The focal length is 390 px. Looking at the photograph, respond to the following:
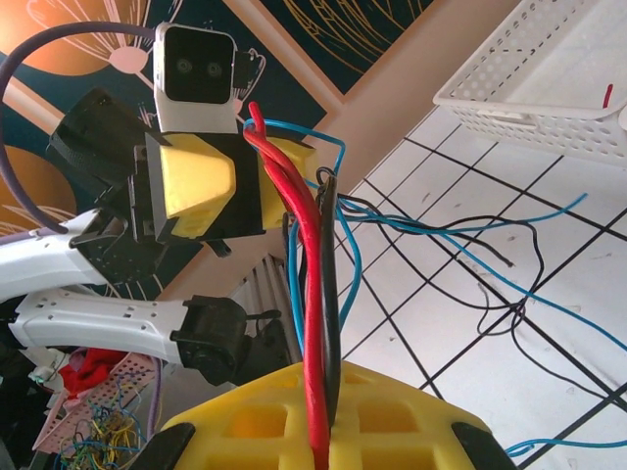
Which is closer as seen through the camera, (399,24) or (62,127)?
(62,127)

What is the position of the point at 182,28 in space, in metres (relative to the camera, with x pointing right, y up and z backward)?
(-0.075, 0.120, -0.219)

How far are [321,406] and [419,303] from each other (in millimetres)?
383

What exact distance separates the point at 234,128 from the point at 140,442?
66.5 centimetres

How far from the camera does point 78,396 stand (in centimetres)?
79.1

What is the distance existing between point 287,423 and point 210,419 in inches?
0.51

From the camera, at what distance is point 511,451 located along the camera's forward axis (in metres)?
0.275

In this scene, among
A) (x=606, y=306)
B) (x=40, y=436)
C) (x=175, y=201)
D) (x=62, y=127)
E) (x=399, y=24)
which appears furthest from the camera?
(x=40, y=436)

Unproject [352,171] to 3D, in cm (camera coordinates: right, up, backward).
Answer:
(7.7, 13.3, -76.4)

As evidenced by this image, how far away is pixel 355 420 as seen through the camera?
0.212ft

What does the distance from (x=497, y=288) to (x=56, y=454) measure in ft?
2.669

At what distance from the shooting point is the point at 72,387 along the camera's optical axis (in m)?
0.796

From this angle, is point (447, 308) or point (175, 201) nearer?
point (175, 201)

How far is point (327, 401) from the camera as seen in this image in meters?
0.063

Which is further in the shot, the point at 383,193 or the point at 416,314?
the point at 383,193

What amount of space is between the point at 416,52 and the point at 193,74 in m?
0.590

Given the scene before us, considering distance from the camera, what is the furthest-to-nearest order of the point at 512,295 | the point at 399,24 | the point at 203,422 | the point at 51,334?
the point at 399,24, the point at 51,334, the point at 512,295, the point at 203,422

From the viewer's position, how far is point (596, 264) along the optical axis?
311 mm

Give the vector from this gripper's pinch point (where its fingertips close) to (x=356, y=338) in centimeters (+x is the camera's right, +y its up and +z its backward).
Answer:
(4.9, -8.5, -37.1)

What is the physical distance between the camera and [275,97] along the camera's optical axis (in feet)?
2.244

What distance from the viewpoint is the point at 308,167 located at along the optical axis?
0.196 metres

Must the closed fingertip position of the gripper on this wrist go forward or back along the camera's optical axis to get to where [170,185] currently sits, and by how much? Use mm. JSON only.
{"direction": "forward", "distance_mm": 87}

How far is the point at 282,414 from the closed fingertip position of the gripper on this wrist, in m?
0.025

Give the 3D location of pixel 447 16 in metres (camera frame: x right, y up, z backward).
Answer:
(0.241, 0.400, -0.688)

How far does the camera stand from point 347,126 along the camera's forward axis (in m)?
0.730

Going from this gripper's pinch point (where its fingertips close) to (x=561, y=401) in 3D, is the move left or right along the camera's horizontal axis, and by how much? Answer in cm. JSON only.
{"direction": "right", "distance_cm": 17.4}

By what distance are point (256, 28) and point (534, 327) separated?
0.595 meters
